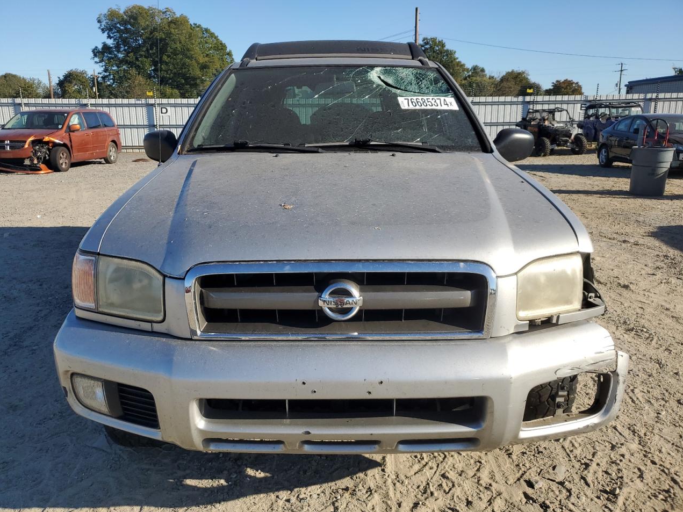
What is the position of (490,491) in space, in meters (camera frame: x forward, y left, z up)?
(2.20, -0.61, -0.97)

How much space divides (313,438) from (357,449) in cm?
16

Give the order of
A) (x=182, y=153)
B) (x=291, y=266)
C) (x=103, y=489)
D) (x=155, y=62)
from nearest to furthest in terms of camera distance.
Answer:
1. (x=291, y=266)
2. (x=103, y=489)
3. (x=182, y=153)
4. (x=155, y=62)

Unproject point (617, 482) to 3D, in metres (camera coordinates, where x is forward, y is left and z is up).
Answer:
(2.23, -1.16, -0.95)

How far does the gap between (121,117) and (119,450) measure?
23.6 meters

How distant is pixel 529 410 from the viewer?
1925mm

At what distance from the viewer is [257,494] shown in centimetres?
218

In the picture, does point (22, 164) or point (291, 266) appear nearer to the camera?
point (291, 266)

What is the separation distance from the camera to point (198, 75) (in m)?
18.2

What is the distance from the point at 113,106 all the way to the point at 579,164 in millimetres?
18921

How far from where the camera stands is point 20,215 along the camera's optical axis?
26.0 ft

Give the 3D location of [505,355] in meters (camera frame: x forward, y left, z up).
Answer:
(1.74, -0.54, -0.33)

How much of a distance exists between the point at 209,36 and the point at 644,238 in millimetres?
61767

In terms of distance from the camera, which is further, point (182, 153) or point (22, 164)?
point (22, 164)

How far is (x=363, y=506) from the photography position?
2.11 metres

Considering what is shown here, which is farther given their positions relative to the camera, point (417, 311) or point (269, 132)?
point (269, 132)

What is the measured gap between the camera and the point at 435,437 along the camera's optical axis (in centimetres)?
176

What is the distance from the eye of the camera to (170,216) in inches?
82.2

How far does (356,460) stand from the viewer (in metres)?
2.39

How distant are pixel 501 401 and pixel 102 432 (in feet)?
6.34

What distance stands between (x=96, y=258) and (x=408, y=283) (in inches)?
45.4

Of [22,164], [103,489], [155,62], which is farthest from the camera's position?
[22,164]

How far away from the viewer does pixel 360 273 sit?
1824 millimetres
